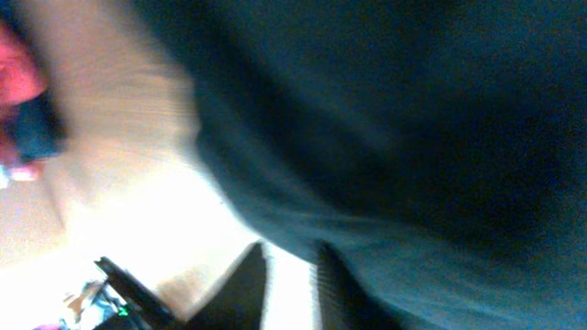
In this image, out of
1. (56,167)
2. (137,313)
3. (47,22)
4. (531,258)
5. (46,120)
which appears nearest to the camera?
(531,258)

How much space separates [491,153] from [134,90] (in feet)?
0.872

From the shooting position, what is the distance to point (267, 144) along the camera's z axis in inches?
5.88

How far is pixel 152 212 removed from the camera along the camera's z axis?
1.093ft

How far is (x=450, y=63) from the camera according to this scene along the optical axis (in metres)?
0.092

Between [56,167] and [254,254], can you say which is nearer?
[254,254]

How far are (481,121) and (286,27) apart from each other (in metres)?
0.081

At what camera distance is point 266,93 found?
0.472 feet

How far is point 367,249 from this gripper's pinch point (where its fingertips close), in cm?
5.1

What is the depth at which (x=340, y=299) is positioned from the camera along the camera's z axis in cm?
5.9

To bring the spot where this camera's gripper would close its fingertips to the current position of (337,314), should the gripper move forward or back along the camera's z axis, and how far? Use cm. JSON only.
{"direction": "back", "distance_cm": 3.8}

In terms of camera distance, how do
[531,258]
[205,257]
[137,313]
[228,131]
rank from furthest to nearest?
[137,313] → [205,257] → [228,131] → [531,258]

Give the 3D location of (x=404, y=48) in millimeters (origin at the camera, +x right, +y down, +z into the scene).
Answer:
(38, -39, 99)

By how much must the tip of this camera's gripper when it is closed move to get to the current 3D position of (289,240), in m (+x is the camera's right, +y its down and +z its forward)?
(-0.001, 0.009, 0.077)

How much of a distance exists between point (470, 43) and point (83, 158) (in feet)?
1.662

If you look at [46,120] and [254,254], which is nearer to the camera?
[254,254]

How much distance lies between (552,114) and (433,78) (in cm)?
3.3

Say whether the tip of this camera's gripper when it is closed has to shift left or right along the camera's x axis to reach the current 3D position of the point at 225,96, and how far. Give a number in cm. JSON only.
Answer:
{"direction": "left", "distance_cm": 3.5}

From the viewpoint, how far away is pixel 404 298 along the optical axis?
0.427 feet

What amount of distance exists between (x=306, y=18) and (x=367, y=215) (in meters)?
0.084

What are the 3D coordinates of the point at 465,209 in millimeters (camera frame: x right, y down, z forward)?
(62, 16, 106)

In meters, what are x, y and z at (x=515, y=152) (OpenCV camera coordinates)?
(0.069, -0.004, 0.091)

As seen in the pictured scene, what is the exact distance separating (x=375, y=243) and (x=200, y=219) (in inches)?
7.02

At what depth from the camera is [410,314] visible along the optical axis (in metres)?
0.134

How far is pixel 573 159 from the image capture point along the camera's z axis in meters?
0.081

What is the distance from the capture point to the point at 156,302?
0.453 meters
